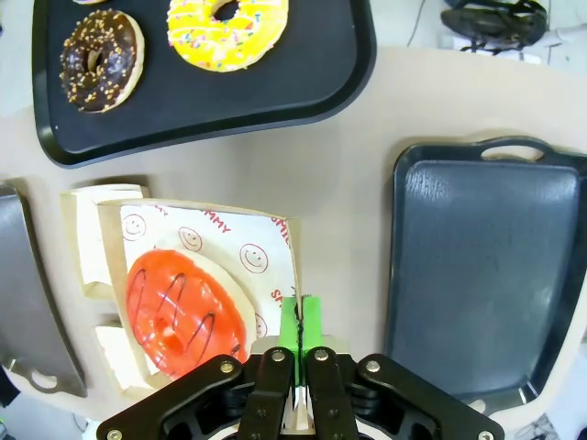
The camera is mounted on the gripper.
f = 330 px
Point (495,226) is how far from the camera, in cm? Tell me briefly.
The range from the camera to point (495,226) is 33.5 centimetres.
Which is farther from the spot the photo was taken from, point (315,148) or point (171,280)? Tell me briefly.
Measured from the camera, the farther of point (315,148) and point (171,280) is point (315,148).
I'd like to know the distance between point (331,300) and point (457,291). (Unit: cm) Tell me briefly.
The actual distance between point (331,300) and point (457,291) is close to 15.3 centimetres.
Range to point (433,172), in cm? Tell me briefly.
The depth of point (433,172) is 32.6 centimetres.
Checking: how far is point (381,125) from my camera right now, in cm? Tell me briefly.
The depth of point (381,125) is 32.0 centimetres.
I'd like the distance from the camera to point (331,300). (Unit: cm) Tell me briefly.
Looking through the camera, point (331,300) is about 38.2 centimetres away.
